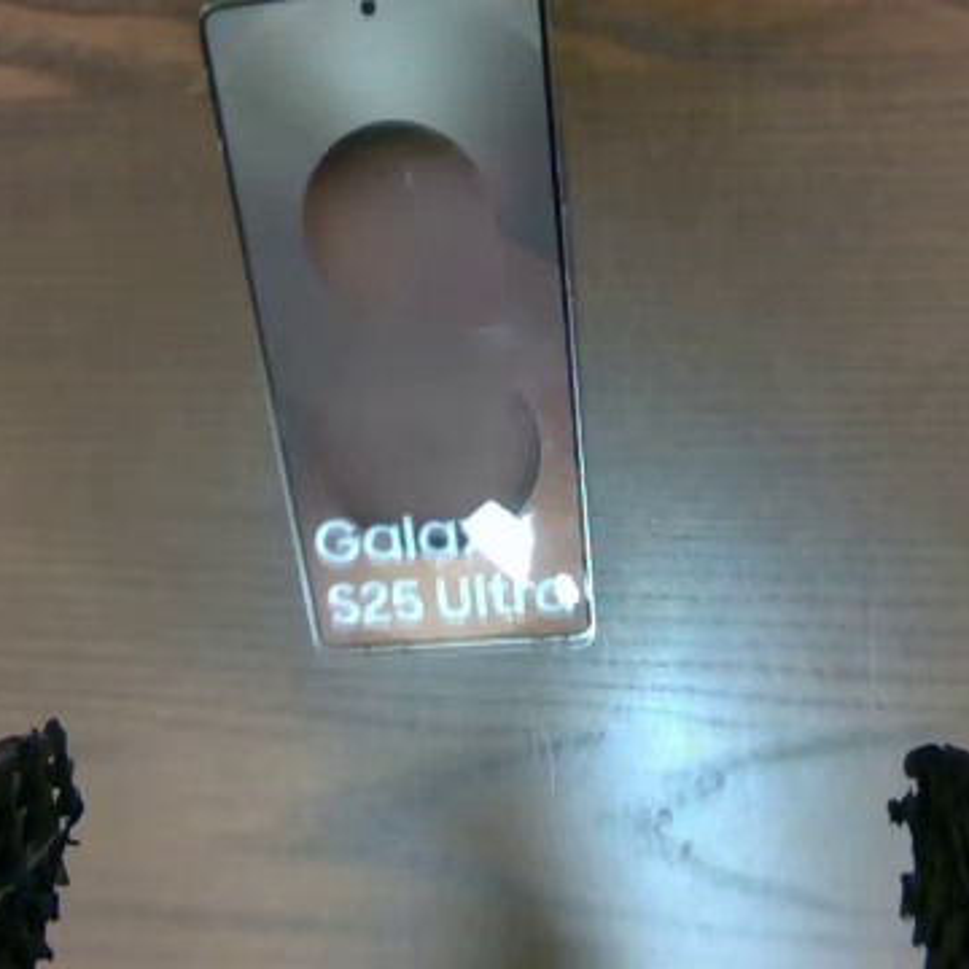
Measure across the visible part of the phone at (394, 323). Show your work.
Actual size ≈ 7.9 cm
Endpoints: (258, 336), (572, 308)
Size in the image = √((572 - 258)² + (336 - 308)²) = 315 px
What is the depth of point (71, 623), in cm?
25.0
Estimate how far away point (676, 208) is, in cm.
20.8
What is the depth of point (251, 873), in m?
0.279
